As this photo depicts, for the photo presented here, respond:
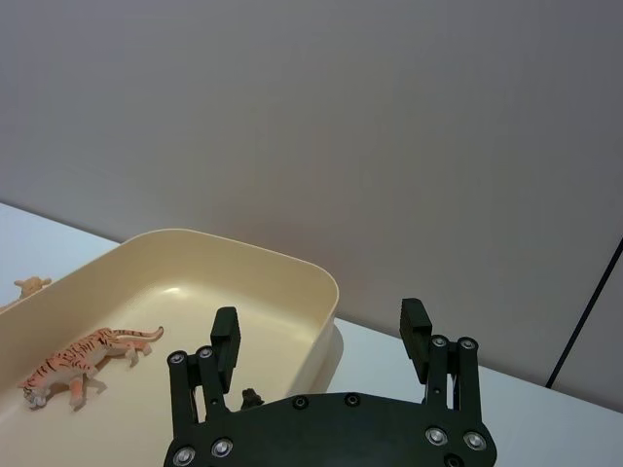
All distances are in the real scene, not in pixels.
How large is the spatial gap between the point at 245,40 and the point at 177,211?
0.23 metres

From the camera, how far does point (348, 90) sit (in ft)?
1.02

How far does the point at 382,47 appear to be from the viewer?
0.29 meters

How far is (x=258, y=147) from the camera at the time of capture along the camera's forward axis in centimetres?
37.6

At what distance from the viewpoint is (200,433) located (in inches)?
4.21

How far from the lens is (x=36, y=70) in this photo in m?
0.46

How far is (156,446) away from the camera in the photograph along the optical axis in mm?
307

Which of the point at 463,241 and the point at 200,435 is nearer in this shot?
the point at 200,435

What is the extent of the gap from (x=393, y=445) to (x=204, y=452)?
51 mm

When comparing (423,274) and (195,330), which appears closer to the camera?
(423,274)

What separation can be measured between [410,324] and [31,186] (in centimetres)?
64.0

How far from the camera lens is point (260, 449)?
10.2cm

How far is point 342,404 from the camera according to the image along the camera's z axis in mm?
113

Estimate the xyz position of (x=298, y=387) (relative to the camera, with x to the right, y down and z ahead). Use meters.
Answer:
(-0.009, 0.118, 0.293)

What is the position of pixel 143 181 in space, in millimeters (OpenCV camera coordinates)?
(-206, -65, 472)

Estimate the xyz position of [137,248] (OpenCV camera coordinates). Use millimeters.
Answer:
(-193, 16, 426)

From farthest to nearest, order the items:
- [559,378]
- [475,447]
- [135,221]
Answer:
[135,221]
[559,378]
[475,447]

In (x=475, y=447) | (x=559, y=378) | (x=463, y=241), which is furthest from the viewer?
(x=559, y=378)

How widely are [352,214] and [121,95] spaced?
28.7 cm

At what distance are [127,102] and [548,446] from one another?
52.4 centimetres

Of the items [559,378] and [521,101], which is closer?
[521,101]

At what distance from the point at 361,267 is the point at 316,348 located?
110 millimetres

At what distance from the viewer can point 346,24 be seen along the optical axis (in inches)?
11.37
